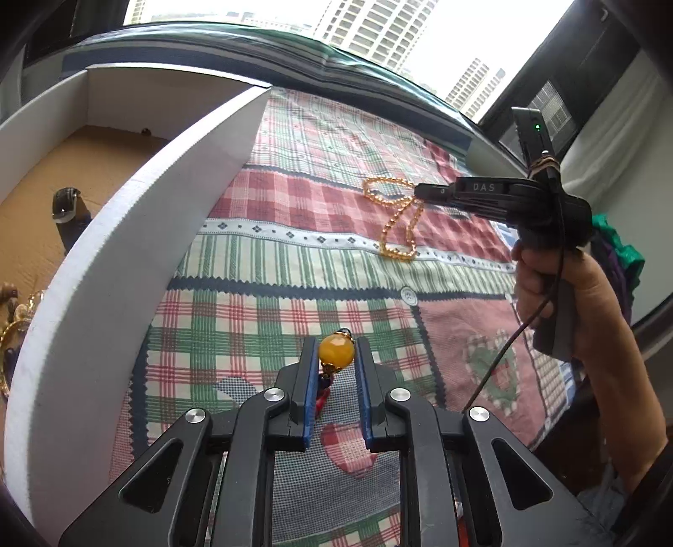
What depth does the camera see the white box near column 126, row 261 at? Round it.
0.09 metres.
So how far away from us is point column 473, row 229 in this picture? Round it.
0.43 metres.
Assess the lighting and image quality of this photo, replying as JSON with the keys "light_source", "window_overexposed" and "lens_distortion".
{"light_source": "daylight from the window", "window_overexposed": true, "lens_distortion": true}
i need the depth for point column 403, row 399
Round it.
0.08 metres.
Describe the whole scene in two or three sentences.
A dark two-jawed gripper is over a patchwork-patterned cloth, with an amber-coloured bead ornament between its jaws and a string of golden beads lying further away. On the left is a white-sided box with a brown bottom holding a few items, and on the right a hand grips a black handheld device marked DAS. Tall buildings are visible through a window at the back.
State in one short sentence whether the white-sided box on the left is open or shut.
The box is open at the top.
